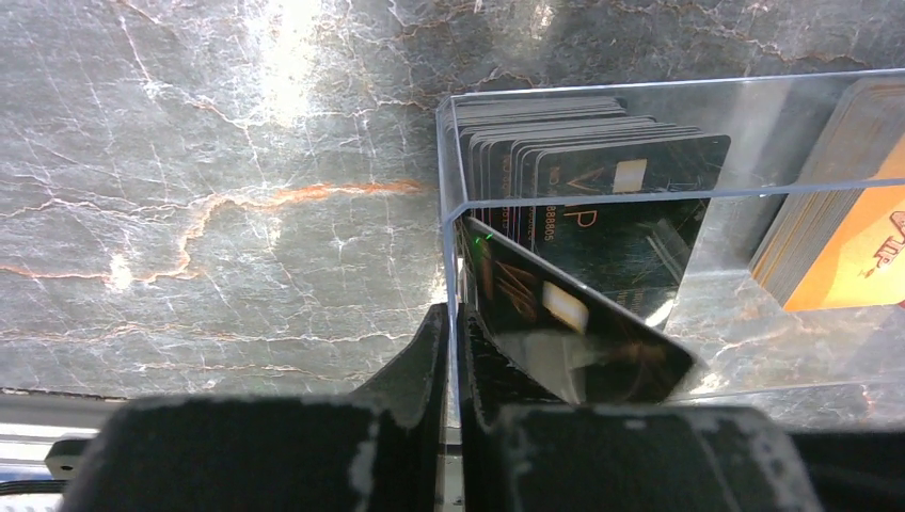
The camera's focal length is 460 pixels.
<question>Please estimate how far the black card seen at column 520, row 292 lies ahead of the gripper tips along its pointing axis. I need it in millimeters.</question>
<answer>10 mm</answer>
<question>How far apart sideways are the gripper tips and the black card seen at column 520, row 292, and in what direction in millimeters?</question>
<answer>right 22 mm</answer>
